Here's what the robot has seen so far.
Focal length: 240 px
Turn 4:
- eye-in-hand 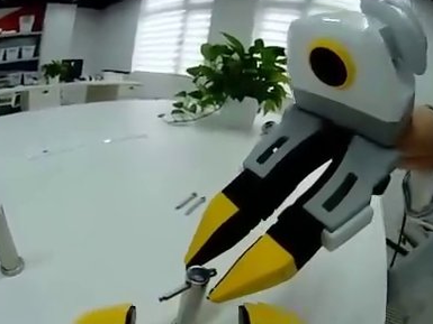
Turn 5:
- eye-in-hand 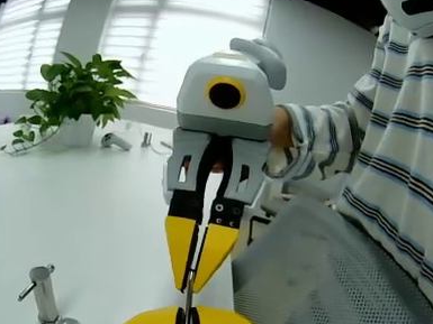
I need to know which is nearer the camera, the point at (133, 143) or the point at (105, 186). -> point at (105, 186)
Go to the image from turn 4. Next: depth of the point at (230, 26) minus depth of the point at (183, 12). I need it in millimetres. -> -442
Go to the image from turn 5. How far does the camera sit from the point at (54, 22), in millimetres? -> 2217
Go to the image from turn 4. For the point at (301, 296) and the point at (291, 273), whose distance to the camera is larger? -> point at (301, 296)
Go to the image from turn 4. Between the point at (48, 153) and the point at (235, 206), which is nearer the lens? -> point at (235, 206)
